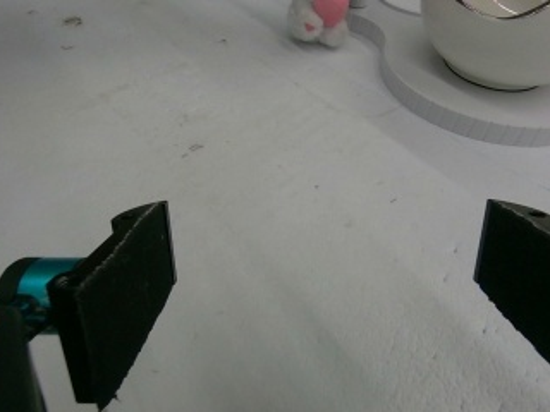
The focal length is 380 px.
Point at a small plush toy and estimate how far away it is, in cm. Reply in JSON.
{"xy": [318, 21], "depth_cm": 30.1}
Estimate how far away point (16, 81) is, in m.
0.290
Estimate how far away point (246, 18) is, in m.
0.370
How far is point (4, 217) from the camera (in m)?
0.201
